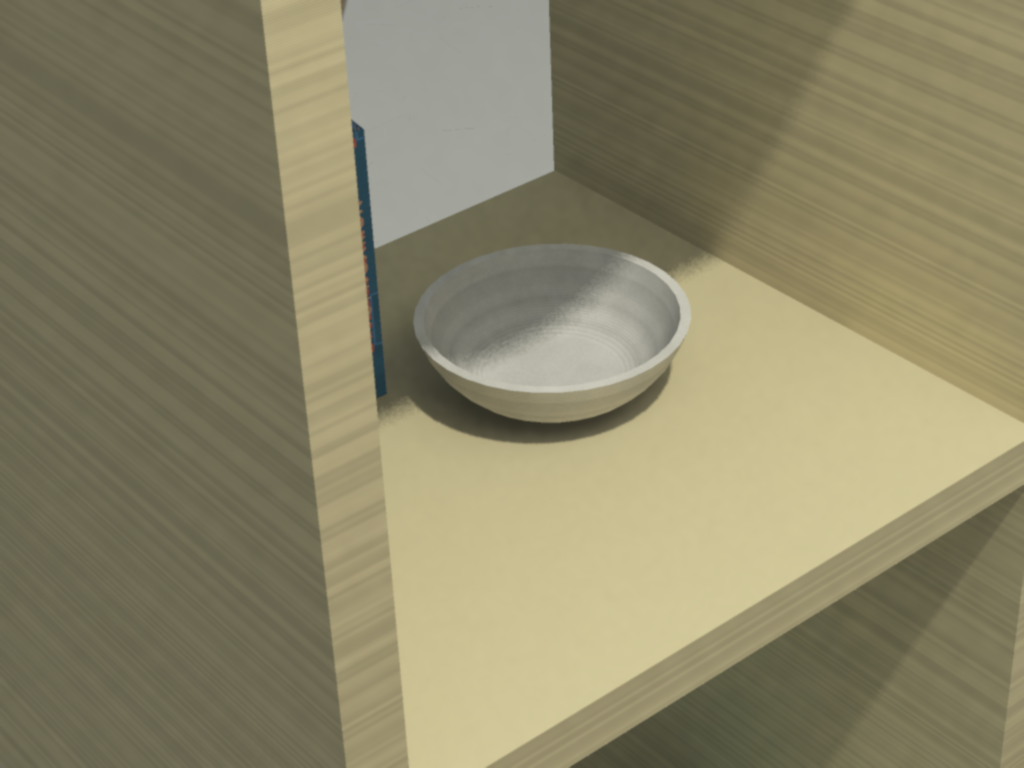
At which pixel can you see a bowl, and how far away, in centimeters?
[552, 329], 65.6 centimeters

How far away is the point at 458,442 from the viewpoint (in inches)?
24.33

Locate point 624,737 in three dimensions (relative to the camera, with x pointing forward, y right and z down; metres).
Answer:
(0.864, 0.045, 0.141)

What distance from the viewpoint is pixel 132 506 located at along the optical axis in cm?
51.6

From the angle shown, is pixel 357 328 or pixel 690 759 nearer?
pixel 357 328

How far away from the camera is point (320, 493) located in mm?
434

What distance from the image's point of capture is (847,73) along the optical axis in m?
0.62

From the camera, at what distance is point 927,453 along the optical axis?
1.985 feet

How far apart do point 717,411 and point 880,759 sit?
0.568 ft

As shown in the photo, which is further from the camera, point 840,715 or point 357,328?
point 840,715

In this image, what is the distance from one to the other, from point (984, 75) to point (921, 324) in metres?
0.09

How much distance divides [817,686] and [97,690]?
0.27 metres

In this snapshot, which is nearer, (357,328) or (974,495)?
(357,328)

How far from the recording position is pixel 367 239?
1.993 feet

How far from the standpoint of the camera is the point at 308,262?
0.41 meters

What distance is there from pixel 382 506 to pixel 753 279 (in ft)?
0.87

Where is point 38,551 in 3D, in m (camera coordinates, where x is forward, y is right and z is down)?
(0.585, -0.128, 0.045)

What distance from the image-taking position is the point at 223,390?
17.68 inches
